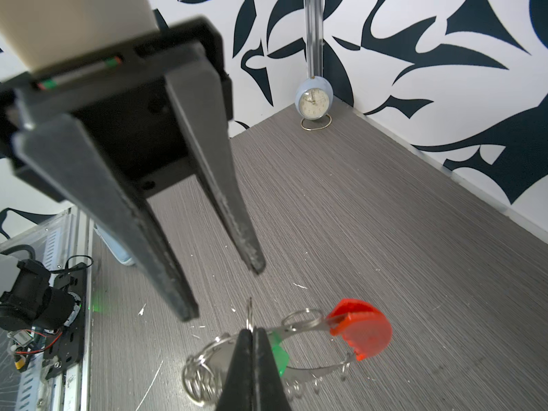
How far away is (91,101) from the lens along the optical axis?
78 millimetres

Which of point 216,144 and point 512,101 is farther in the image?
point 512,101

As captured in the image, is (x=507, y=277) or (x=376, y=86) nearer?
(x=507, y=277)

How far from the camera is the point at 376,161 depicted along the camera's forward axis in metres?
0.501

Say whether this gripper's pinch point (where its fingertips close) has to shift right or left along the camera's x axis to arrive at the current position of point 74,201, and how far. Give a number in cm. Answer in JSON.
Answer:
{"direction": "left", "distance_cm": 5.8}

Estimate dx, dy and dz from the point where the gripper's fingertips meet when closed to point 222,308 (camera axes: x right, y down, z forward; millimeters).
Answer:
(-80, 112, 288)

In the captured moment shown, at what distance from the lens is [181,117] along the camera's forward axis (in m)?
0.088

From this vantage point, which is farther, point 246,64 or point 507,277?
point 246,64

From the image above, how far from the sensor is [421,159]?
1.680ft

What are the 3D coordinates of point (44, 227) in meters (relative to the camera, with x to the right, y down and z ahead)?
(-0.633, 0.056, 0.577)

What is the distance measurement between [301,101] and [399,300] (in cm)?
43.1

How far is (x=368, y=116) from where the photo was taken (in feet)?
2.022

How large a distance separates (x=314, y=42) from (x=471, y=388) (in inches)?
28.33

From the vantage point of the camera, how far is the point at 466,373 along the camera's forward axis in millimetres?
294

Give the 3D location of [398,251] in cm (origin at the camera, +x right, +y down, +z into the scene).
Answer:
(19.8, 7.1, 38.8)

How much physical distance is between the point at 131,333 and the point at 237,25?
65.2 cm

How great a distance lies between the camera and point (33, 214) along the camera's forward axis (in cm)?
57.1

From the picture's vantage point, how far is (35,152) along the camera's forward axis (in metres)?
0.068

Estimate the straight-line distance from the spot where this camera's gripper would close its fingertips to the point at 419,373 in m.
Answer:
0.314

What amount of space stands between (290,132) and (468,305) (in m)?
0.465

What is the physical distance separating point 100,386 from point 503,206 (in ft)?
2.375

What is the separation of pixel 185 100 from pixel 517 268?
471 millimetres

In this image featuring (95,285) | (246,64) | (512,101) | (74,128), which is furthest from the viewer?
(246,64)

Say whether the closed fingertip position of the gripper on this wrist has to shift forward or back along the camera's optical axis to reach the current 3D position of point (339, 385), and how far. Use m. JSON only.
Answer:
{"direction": "forward", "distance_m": 0.210}

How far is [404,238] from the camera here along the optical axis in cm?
39.9

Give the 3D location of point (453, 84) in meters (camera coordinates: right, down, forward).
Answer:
(0.299, -0.190, 0.418)

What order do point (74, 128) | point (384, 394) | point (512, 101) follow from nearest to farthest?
point (74, 128) → point (384, 394) → point (512, 101)
